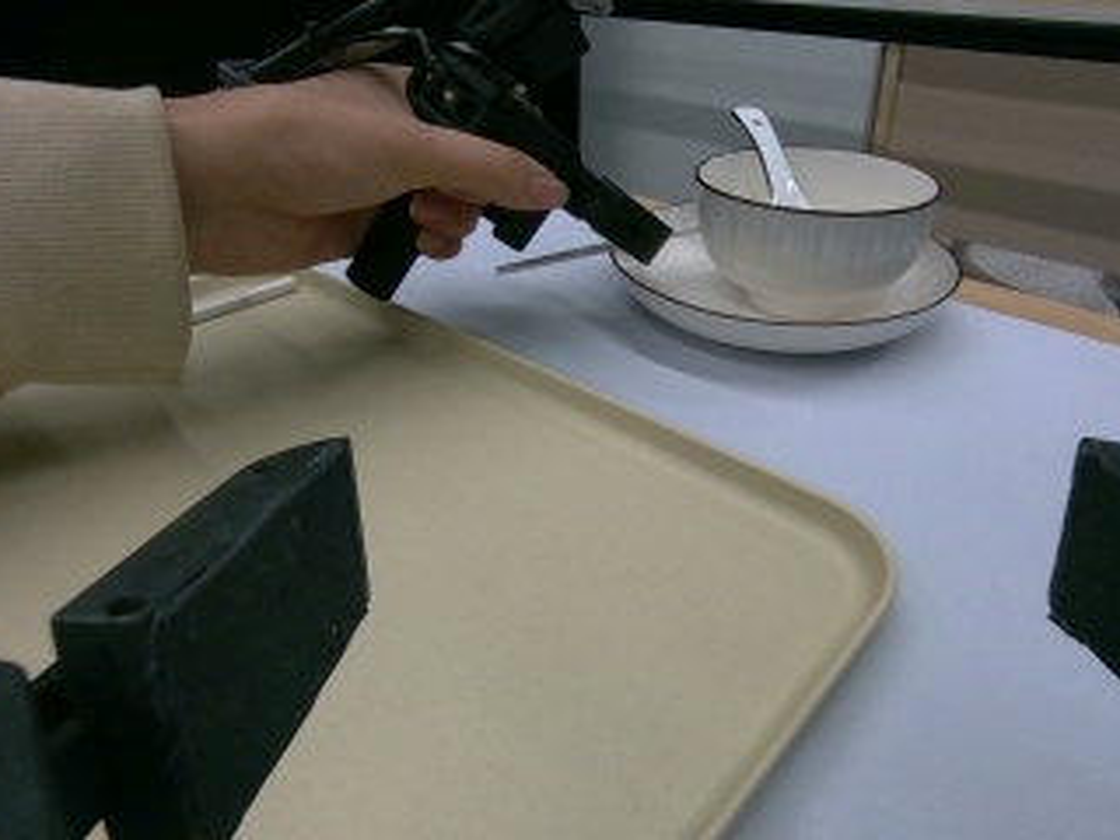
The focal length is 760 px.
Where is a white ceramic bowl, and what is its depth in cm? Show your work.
Location: (813, 260)
Edges: (701, 232), (925, 232)
Size in the image = 925 - 701 = 224 px
Actual size ≈ 10.0 cm
Distance = focal length * actual size / size in the image = 760 * 10.0 / 224 = 33.9 cm
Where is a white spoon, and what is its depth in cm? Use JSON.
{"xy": [747, 113], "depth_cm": 40.9}
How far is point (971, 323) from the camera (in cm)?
39.4
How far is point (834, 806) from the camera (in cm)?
17.2
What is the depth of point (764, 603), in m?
0.223
